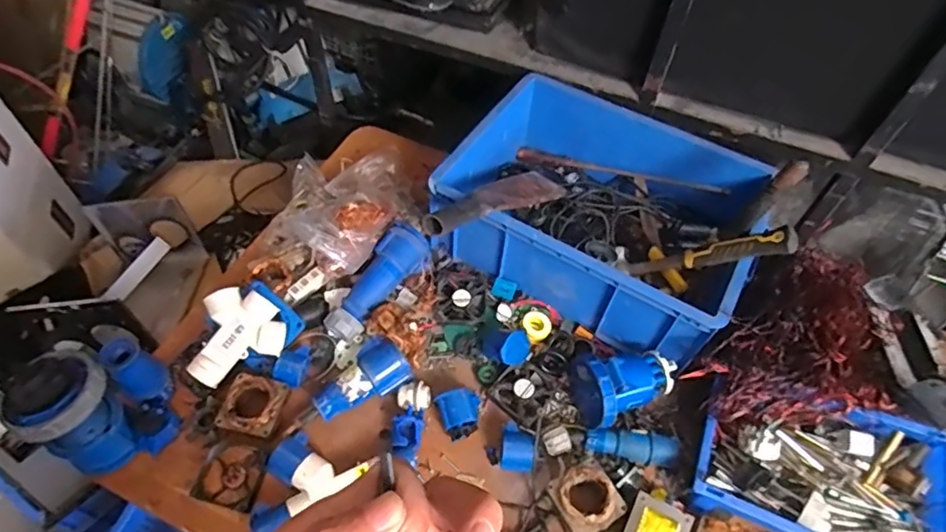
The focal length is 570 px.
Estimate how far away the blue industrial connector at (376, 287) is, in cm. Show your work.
Edge pixels: (420, 232), (335, 338)
Actual size ≈ 21.7 cm
Size in the image = √((420 − 335)² + (338 − 232)²) = 136 px
Distance from the camera = focal length × actual size / size in the image = 570 × 21.7 / 136 = 90.9 cm
